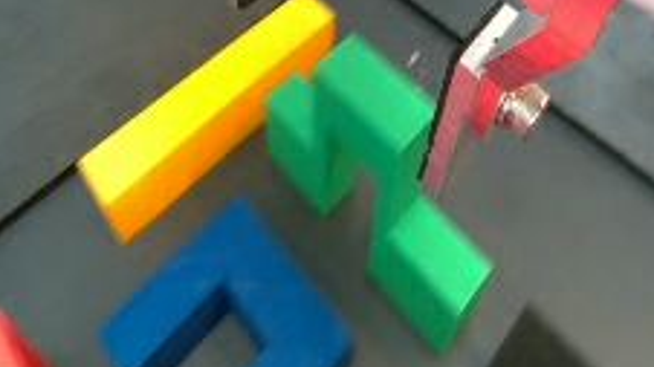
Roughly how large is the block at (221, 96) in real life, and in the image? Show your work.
Actual span ≈ 20.0 cm
Endpoints: (98, 206), (323, 6)
Apparent span = √((323 − 98)² + (206 − 6)²) = 301 px
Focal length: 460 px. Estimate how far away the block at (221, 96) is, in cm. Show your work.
Distance from the camera = focal length × actual span / apparent span = 460 × 20.0 / 301 = 30.6 cm
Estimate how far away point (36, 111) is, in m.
0.316
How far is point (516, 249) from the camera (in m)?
0.300
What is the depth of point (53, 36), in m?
0.321
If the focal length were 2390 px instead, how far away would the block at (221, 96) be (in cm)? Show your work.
Distance from the camera = focal length × actual span / apparent span = 2390 × 20.0 / 301 = 158.8 cm
